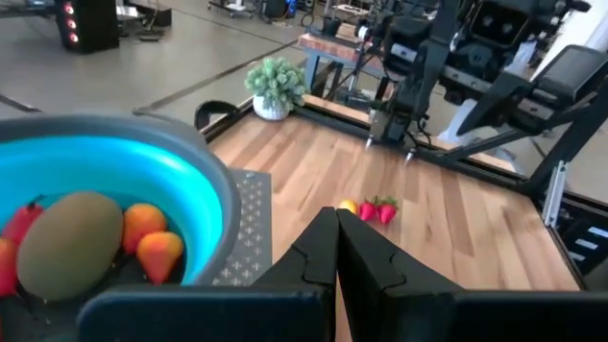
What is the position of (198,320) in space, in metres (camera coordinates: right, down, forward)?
(-0.012, 0.017, 0.035)

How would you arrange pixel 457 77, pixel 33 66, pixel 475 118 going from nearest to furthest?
pixel 475 118
pixel 457 77
pixel 33 66

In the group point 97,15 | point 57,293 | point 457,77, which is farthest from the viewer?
point 97,15

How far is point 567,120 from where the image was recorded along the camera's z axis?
64.9cm

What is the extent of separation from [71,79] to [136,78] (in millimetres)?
491

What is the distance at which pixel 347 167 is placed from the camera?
0.689 meters

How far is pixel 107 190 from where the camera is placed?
0.249 m

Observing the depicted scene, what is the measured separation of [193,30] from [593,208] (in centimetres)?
489.3

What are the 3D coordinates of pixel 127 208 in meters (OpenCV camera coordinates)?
(-0.144, 0.031, 0.252)

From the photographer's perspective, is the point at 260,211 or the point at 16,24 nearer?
the point at 260,211

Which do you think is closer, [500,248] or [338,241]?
[338,241]

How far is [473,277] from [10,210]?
0.572 meters

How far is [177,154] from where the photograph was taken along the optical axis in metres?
0.243

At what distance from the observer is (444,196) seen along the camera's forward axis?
677 mm

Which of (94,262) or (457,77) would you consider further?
(457,77)

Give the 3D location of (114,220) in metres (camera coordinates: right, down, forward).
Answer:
(-0.132, 0.034, 0.216)

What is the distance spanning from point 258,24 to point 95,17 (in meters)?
2.878

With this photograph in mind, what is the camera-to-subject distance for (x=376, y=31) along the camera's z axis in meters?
1.599

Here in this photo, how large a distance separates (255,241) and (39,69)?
3.259 m

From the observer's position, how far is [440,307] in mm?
39

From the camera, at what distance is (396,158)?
0.775 m

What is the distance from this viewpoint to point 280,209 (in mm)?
527

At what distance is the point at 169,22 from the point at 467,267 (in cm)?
500.3
